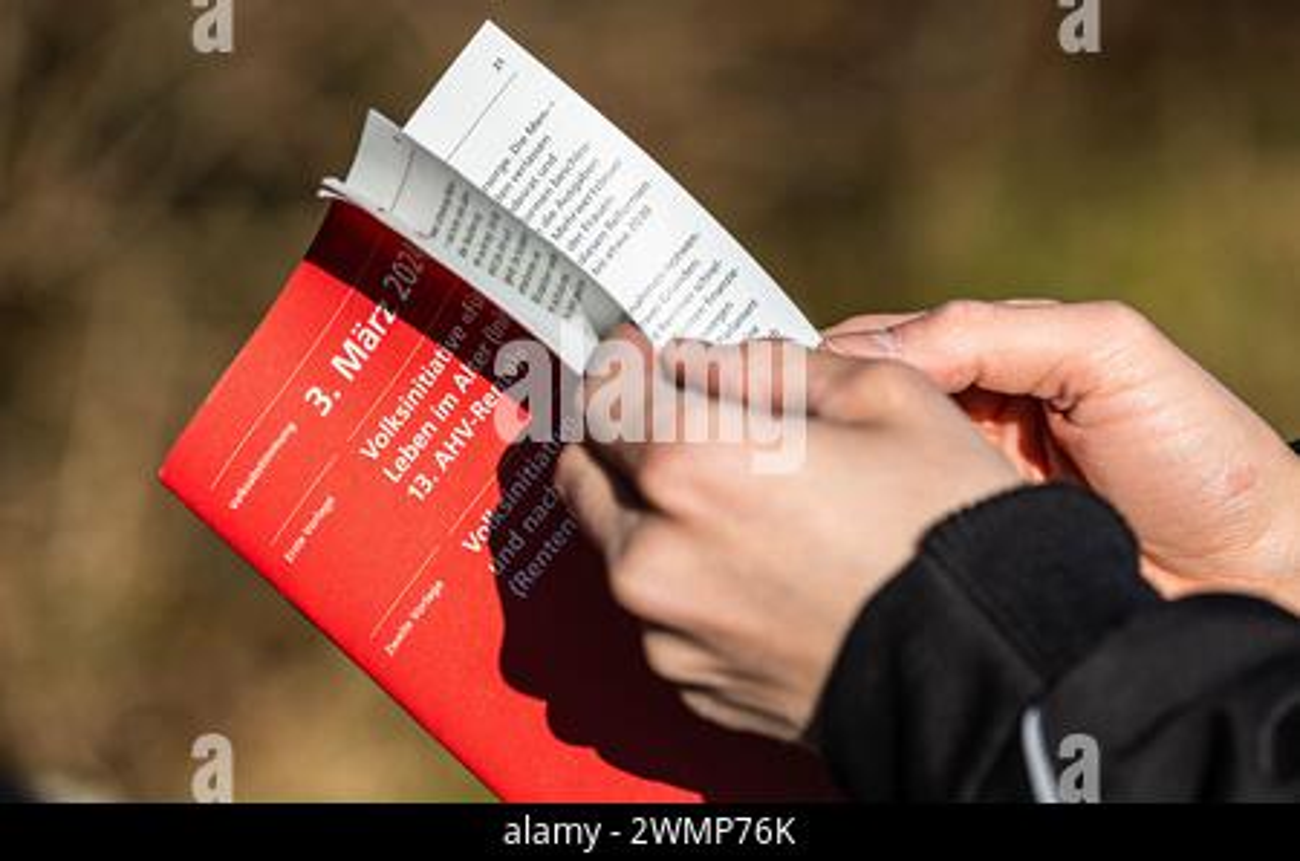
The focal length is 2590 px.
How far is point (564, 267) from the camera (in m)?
0.576
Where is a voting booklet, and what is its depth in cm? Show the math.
Position in the image: (434, 452)
Edge pixels: (457, 59), (527, 798)
Apparent size = sqrt((527 - 457)^2 + (798 - 59)^2) = 742 px
True size: about 18.0 cm
Distance = focal length * true size / apparent size = 2590 * 18.0 / 742 = 62.8 cm
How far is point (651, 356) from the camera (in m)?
0.574
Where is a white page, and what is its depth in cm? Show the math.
Position in the image: (599, 197)
Edge pixels: (443, 76), (810, 345)
Apparent size = sqrt((810 - 443)^2 + (345 - 76)^2) = 455 px
True size: about 10.5 cm
Distance = focal length * true size / apparent size = 2590 * 10.5 / 455 = 59.8 cm
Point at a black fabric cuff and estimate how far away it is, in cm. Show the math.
Position in the image: (975, 639)
Edge pixels: (842, 781), (1107, 507)
Apparent size = sqrt((1107 - 842)^2 + (781 - 507)^2) = 381 px
True size: about 7.6 cm
Distance = focal length * true size / apparent size = 2590 * 7.6 / 381 = 51.7 cm
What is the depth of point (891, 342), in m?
0.648
